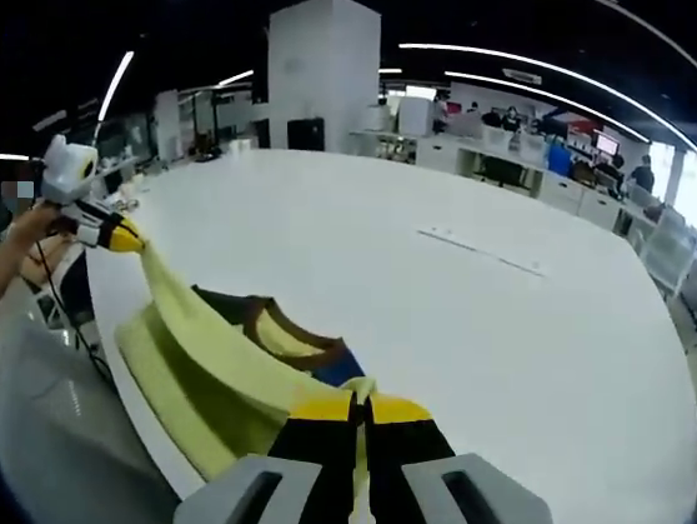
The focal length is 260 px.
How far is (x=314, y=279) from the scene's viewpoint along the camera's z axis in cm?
39.5

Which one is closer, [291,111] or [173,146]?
[291,111]

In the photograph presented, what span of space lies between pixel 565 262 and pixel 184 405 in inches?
27.97

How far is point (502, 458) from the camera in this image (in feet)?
0.52

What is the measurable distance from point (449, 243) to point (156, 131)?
6021mm

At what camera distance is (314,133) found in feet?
8.45

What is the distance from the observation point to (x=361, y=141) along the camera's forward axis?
3.01m

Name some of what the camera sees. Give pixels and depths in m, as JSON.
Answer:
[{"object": "garment", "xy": [205, 364], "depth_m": 0.185}, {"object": "thin strip", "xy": [480, 249], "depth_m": 0.476}, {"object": "white table", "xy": [491, 327], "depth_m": 0.305}]

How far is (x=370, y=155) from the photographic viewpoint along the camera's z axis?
10.508 feet

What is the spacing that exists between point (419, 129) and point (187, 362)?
253.0cm

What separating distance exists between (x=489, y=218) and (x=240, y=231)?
606 mm

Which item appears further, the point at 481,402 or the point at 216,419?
the point at 481,402

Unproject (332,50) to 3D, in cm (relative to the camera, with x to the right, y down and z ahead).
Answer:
(-20.1, -226.7, 216.3)

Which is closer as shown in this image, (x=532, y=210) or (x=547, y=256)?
(x=547, y=256)

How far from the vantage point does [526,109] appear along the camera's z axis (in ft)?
14.22

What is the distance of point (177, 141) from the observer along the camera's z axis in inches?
172.46

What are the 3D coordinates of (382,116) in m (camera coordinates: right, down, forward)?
(0.327, -1.471, 2.377)

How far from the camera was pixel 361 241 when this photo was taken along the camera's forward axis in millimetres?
491
